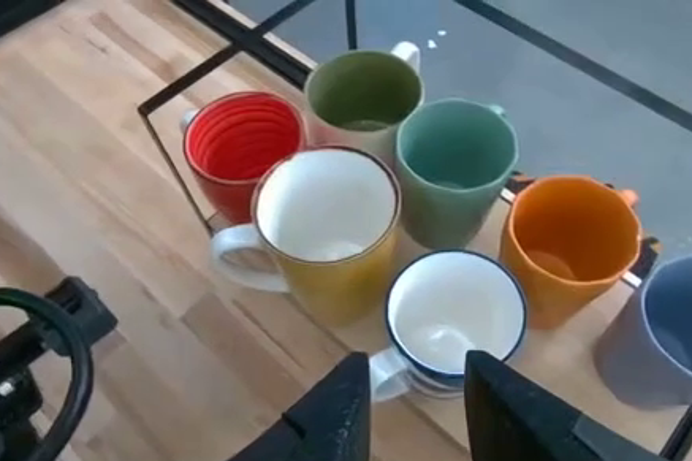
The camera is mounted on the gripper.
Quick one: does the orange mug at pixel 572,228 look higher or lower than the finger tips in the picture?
Higher.
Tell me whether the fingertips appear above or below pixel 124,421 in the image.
Above.
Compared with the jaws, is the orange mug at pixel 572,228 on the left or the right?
Right.
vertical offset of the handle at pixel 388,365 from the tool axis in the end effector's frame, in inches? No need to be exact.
Down by 4 inches.
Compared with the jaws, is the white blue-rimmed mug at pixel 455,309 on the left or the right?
Right.
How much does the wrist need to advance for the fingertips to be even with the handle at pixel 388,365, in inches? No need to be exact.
7 inches.
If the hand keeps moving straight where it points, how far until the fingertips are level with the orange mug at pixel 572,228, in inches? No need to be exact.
11 inches.
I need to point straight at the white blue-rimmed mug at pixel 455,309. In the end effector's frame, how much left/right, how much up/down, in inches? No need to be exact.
Right by 2 inches, then down by 4 inches.
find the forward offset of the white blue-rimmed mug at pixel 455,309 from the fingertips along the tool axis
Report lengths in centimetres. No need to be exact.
25 centimetres.
